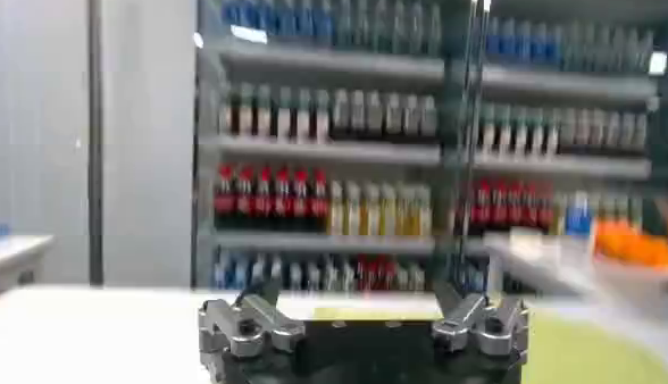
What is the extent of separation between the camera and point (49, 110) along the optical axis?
1.857 metres

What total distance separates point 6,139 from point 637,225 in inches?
118.19

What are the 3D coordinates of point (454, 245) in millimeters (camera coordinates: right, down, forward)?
(459, 205, 1418)

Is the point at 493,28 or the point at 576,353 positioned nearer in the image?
the point at 576,353

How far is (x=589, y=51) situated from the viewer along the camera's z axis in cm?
160.4

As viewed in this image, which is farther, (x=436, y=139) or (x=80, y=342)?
(x=436, y=139)

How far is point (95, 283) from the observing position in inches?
76.47

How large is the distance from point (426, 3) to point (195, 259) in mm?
1361

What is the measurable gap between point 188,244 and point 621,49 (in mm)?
2243

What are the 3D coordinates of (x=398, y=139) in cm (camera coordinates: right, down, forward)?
(26.1, -21.4, 152.4)

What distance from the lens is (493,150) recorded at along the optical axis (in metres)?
1.577

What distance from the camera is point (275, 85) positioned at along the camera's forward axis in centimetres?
171.2

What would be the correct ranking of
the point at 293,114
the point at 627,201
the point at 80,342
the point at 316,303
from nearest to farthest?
the point at 80,342, the point at 316,303, the point at 293,114, the point at 627,201

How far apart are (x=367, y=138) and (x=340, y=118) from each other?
0.444ft

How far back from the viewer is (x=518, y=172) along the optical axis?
5.888 feet

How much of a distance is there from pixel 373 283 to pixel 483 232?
517 mm

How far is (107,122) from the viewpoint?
6.209 ft

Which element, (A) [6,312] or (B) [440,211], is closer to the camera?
(A) [6,312]

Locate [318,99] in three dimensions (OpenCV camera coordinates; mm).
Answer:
(-60, -360, 1465)

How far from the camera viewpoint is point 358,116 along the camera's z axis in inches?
57.97

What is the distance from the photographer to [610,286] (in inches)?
35.70

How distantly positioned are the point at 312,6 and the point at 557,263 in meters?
1.250

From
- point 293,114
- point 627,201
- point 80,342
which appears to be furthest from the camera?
point 627,201
